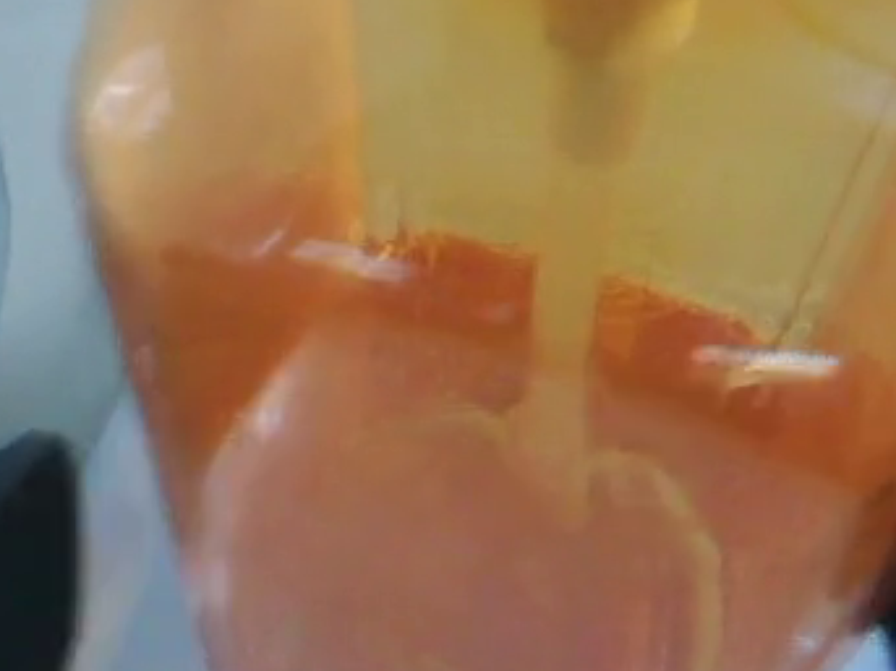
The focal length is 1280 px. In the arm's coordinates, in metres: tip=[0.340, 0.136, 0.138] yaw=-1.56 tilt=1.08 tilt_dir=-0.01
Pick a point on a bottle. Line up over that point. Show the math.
Bottle: at (589, 103)
Where the gripper would land: below the image
Offset right in the image ~ 0.041 m
Offset up in the image ~ 0.219 m
Image right, in the arm's axes = (cos(yaw), sin(yaw)) = (cos(-1.56), sin(-1.56)) = (0.011, -1.000)
Image up, in the arm's axes = (-sin(yaw), cos(yaw)) = (1.000, 0.011)
Move = offset right * image right + offset up * image up = 0.041 * (0.011, -1.000) + 0.219 * (1.000, 0.011) = (0.219, -0.039) m
Target = tip + move = (0.340, 0.136) + (0.219, -0.039) = (0.559, 0.097) m
Distance to move = sqrt(0.219**2 + (-0.039)**2) = 0.222 m
Lined up already (within 0.02 m)? 0.222 >= 0.02, so no
